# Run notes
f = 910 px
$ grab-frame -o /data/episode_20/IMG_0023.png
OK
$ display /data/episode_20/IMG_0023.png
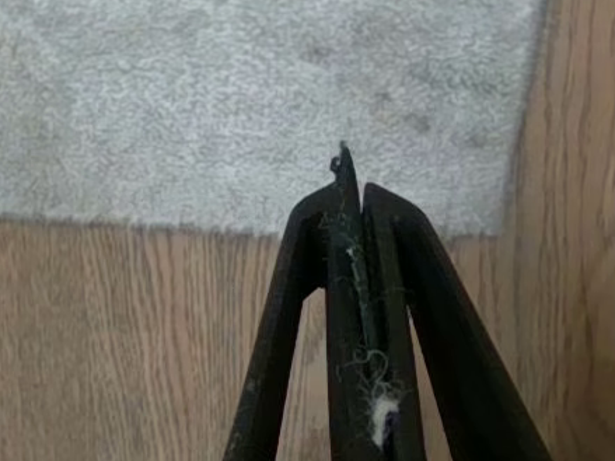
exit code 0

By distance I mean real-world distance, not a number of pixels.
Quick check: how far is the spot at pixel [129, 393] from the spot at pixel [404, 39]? 10.3 inches
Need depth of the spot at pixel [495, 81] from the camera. 17.9 inches
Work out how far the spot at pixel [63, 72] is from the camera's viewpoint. 17.9 inches
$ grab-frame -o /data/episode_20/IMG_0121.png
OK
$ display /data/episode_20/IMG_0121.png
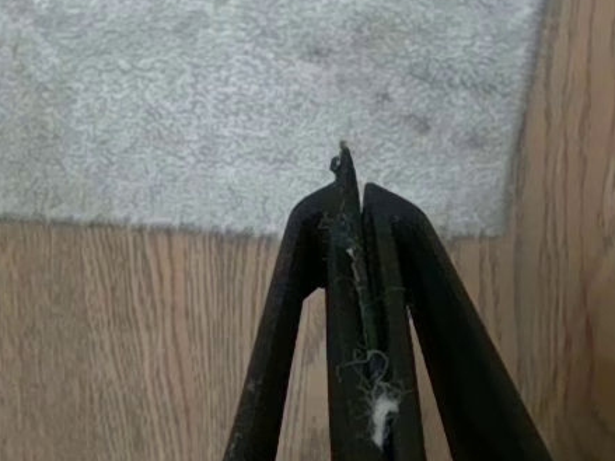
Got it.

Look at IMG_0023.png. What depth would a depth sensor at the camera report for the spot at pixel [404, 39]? 17.5 inches
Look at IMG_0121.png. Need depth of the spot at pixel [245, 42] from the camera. 17.6 inches
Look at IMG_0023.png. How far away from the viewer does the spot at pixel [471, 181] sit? 18.6 inches
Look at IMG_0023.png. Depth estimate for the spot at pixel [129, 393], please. 21.2 inches
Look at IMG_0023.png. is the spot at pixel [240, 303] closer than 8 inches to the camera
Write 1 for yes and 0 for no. 0
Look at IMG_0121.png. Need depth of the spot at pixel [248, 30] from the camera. 17.5 inches
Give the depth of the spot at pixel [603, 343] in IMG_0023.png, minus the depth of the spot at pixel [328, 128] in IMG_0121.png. 2.9 inches
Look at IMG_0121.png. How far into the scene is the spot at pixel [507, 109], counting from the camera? 18.2 inches
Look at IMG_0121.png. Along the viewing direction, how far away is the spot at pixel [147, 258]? 19.8 inches
